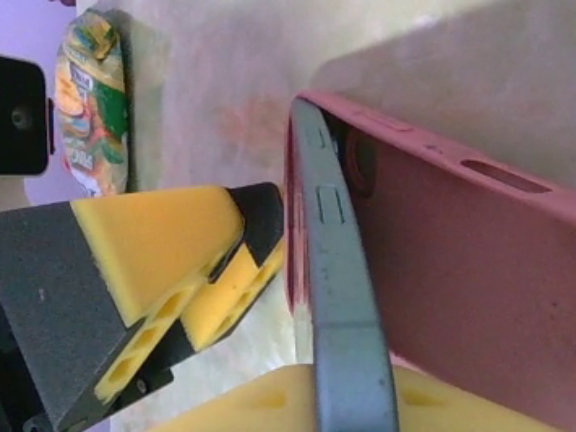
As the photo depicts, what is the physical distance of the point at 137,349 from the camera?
175 mm

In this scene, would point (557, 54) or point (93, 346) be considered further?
point (93, 346)

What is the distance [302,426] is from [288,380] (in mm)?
12

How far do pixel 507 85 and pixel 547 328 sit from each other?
1.94 inches

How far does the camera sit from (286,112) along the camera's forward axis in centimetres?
21.8

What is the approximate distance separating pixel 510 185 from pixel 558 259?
16mm

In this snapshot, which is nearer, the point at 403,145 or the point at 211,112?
the point at 403,145

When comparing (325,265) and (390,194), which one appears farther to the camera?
(390,194)

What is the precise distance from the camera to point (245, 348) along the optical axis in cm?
27.9

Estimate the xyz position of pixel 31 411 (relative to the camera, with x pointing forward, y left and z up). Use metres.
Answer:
(0.181, 0.068, -0.052)

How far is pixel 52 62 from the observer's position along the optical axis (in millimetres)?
645

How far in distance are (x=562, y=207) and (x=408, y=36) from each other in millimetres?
69

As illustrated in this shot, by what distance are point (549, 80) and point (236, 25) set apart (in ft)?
0.52

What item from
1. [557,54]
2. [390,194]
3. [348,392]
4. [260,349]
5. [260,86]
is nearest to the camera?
[348,392]

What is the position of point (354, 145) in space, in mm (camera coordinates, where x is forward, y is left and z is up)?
(171, -18, 19)

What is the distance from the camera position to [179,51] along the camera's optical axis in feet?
1.03

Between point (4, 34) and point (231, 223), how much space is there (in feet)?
1.80

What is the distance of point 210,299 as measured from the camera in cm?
22.0

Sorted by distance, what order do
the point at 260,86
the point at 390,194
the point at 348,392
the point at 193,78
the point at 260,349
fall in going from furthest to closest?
the point at 193,78
the point at 260,349
the point at 260,86
the point at 390,194
the point at 348,392

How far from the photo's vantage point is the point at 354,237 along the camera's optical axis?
3.41 inches

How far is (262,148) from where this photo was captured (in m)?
0.24

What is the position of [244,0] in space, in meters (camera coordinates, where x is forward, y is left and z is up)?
(0.238, 0.017, 0.083)

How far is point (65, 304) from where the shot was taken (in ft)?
0.55
